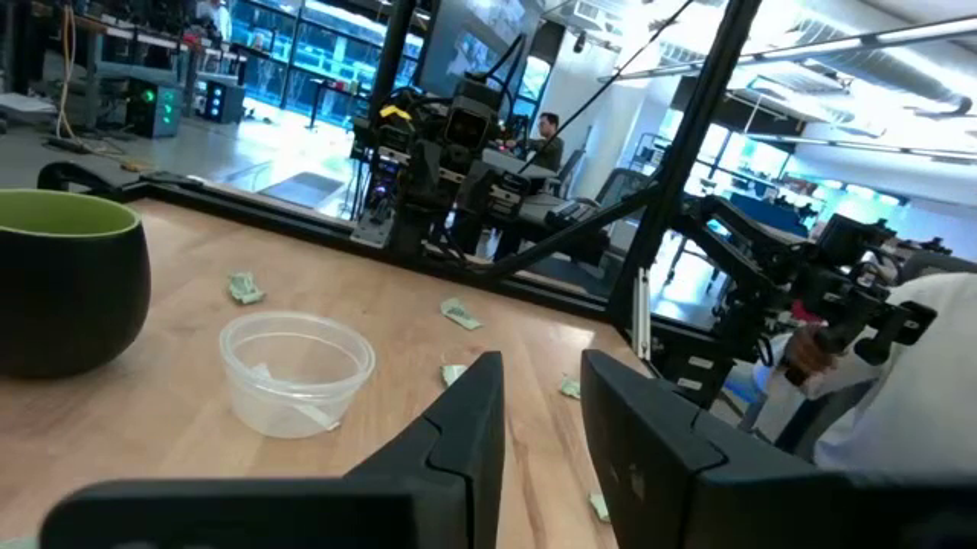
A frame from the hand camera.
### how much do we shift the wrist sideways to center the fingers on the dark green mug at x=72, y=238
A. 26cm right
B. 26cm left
B

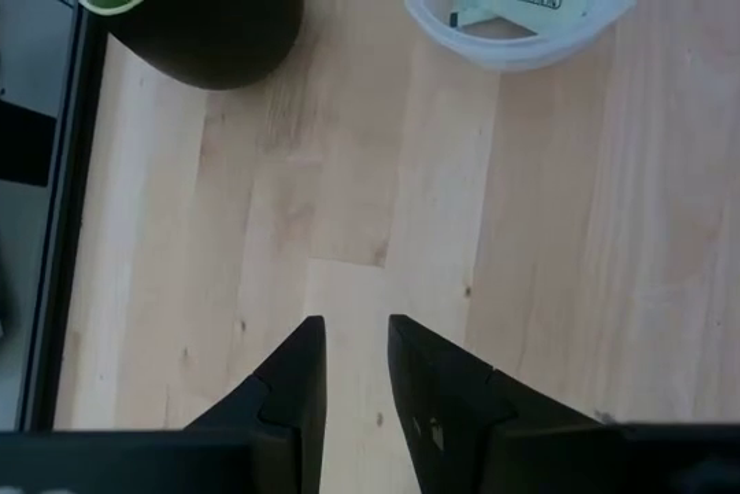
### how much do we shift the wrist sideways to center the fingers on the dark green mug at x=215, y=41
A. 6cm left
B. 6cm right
A

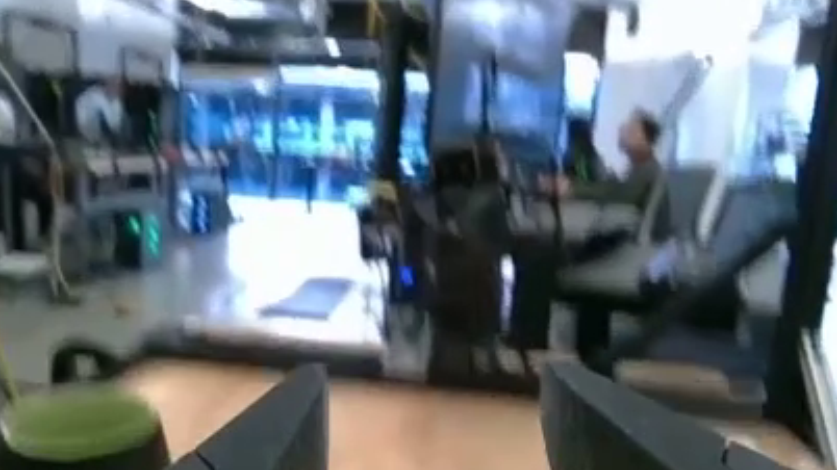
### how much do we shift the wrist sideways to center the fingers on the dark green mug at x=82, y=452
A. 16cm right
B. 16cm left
B

